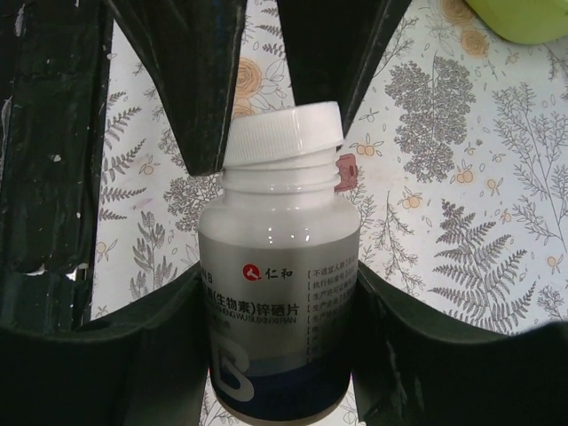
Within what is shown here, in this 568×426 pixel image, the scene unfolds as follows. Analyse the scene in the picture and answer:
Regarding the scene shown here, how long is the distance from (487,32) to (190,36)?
38.9 centimetres

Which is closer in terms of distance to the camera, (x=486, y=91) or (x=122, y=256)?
(x=122, y=256)

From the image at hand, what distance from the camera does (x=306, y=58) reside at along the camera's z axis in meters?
0.112

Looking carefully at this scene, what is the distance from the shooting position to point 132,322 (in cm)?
7.8

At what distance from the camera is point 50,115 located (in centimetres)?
29.2

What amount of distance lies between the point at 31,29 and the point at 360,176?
0.317 m

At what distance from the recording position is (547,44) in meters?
0.356

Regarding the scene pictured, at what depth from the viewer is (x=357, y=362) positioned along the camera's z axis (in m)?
0.114

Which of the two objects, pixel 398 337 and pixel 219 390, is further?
pixel 219 390

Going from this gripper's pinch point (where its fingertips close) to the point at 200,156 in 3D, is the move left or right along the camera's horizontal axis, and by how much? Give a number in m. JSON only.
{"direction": "left", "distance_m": 0.020}

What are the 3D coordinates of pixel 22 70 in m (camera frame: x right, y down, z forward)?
(-0.224, -0.125, 0.295)

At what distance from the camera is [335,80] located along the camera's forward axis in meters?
0.106

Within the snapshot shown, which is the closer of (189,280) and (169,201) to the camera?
(189,280)

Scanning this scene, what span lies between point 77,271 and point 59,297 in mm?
24

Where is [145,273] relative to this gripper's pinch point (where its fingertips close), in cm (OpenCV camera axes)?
(-10.9, 2.6, 12.7)

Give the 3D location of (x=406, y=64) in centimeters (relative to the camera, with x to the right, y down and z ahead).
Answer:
(11.7, -14.7, 33.4)

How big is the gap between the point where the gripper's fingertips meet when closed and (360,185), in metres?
0.180

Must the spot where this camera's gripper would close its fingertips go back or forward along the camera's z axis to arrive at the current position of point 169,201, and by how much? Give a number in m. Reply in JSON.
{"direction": "forward", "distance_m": 0.139}

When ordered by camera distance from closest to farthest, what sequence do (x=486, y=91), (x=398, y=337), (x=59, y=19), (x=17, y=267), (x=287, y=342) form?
(x=398, y=337) → (x=287, y=342) → (x=17, y=267) → (x=59, y=19) → (x=486, y=91)

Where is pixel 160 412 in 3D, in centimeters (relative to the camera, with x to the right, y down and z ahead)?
(-2.8, 4.4, 7.8)

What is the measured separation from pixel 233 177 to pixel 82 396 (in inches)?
2.38

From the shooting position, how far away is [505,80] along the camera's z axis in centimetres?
34.3

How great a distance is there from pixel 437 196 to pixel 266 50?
0.678 feet

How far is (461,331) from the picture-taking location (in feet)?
0.227

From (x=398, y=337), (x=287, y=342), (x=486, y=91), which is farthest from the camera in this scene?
(x=486, y=91)

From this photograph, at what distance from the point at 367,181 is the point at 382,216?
0.033m

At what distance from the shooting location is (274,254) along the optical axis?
0.090m
